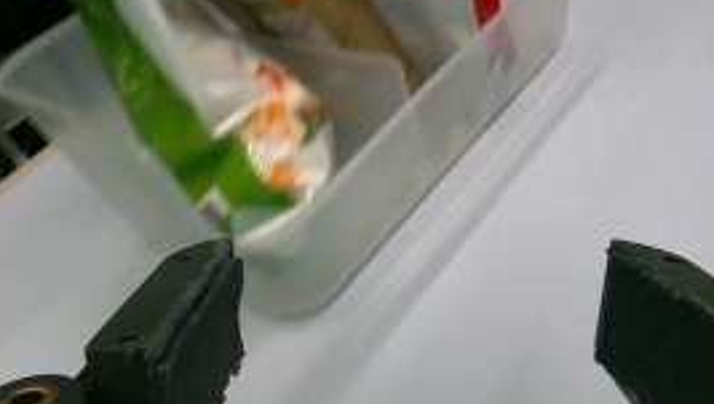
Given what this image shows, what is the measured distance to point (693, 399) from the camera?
0.246 ft

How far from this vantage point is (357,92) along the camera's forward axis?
9.06 inches

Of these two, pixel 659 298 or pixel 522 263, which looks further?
pixel 522 263

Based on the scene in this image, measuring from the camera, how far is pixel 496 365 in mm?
185

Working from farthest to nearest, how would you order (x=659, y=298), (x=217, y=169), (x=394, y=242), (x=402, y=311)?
(x=394, y=242) → (x=402, y=311) → (x=217, y=169) → (x=659, y=298)

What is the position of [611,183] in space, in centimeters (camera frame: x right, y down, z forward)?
(10.0, -0.7, 22.7)

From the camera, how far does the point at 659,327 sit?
83mm

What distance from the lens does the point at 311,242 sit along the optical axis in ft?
0.630

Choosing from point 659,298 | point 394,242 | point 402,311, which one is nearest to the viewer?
point 659,298

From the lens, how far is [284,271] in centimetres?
19.2

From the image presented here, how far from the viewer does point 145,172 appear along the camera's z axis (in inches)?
6.97

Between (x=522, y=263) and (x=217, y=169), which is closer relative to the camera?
(x=217, y=169)

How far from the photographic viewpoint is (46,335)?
0.835 ft

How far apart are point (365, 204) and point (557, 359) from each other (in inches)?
3.28

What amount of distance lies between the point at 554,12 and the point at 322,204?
167 millimetres

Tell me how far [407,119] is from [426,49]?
0.205 feet

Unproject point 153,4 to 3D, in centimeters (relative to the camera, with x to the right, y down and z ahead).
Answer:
(-5.4, -5.2, 15.8)

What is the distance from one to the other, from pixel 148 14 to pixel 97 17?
0.045 meters

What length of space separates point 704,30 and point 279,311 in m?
0.241

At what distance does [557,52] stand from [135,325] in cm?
27.9

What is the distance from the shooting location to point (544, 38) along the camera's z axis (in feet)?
0.929

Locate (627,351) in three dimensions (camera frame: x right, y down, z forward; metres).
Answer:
(0.044, 0.024, 0.092)

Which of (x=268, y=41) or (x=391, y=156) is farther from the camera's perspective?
(x=268, y=41)
